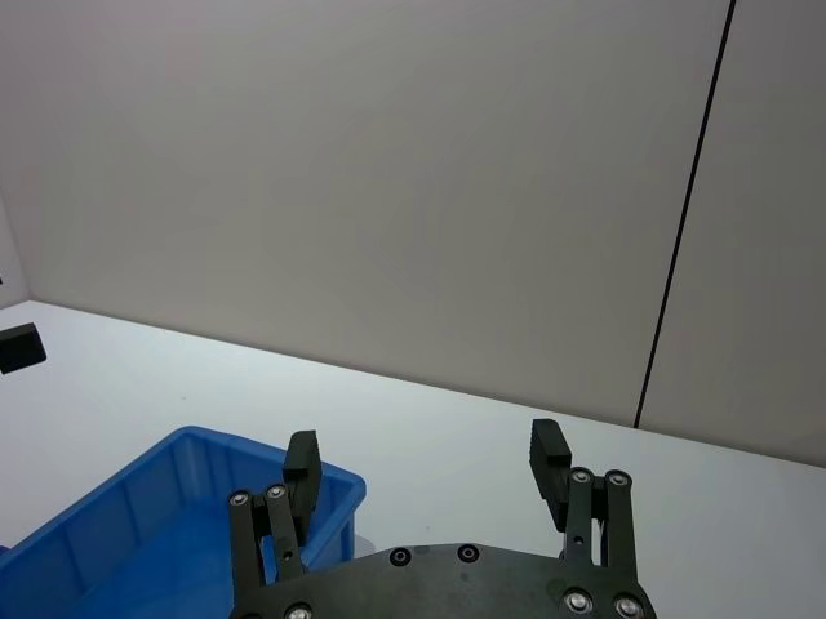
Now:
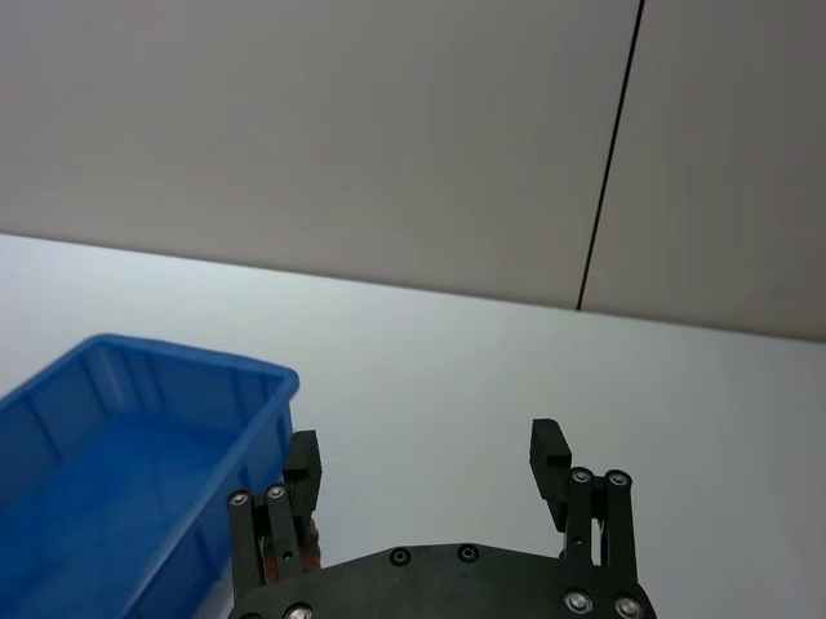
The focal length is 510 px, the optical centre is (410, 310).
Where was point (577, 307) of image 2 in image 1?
[635, 425]
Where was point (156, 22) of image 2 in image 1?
[261, 150]
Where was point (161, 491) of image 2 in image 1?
[228, 586]
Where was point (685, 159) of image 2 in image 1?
[743, 288]
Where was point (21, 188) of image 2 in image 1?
[125, 279]
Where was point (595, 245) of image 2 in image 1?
[653, 364]
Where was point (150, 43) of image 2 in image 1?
[253, 166]
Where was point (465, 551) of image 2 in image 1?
on the gripper
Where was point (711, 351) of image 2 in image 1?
[779, 482]
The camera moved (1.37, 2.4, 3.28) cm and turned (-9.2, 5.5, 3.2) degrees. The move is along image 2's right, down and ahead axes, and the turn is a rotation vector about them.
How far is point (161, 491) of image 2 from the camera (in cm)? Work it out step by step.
Match in image 1: (228, 586)
Lens distortion: small
Corrected for the turn = (228, 586) rotated by (9.2, -5.5, -3.2) degrees = (199, 506)
Disparity in x = 199 - 161 = 38 px
Pixels from centre = 199 - 410 = -211 px
Depth = (focal length · move right - pixels from centre · move ahead) / disparity = (510 · 1.37 - (-211) · 3.28) / 38 = (698.7 - (-692.08)) / 38 = 1390.78 / 38 = 36.6 cm
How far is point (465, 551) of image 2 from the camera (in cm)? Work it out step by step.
Match in image 1: it moves with the camera, so can't triangulate
Depth by eye ≈ 10.3 cm
